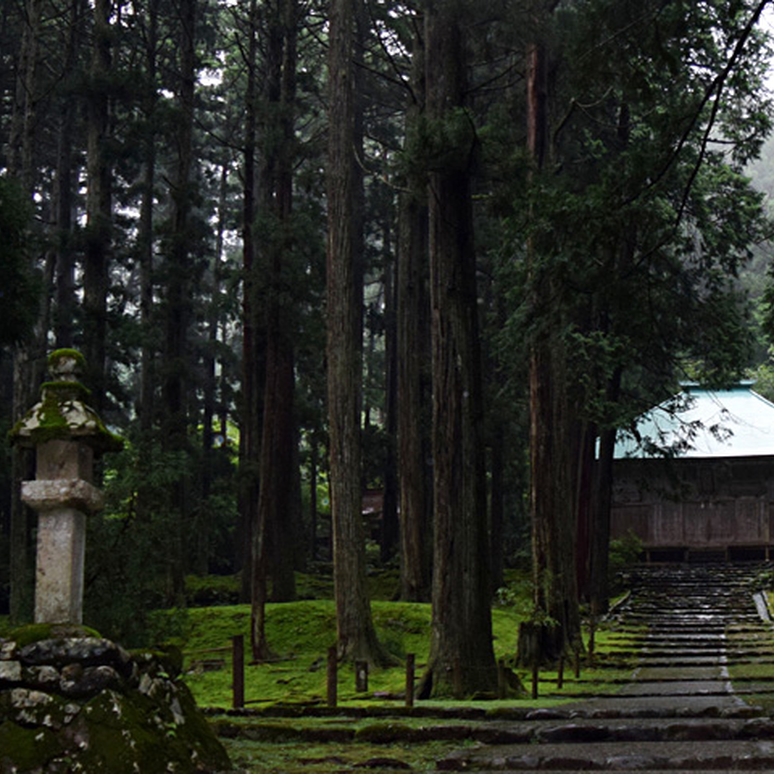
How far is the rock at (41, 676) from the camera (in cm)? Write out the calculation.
Opposite edges: (22, 676), (60, 676)
Actual size ~ 23.6 cm
Size in pixels = 60 - 22 = 38 px
Focal length ~ 1150 px
Distance from the camera = focal length * actual size / size in pixels = 1150 * 23.6 / 38 = 714.2 cm
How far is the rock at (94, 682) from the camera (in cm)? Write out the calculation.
Opposite edges: (59, 683), (122, 681)
Actual size ~ 39.2 cm
Size in pixels = sqrt((122 - 59)**2 + (683 - 681)**2) = 63 px
Distance from the camera = focal length * actual size / size in pixels = 1150 * 39.2 / 63 = 715.6 cm
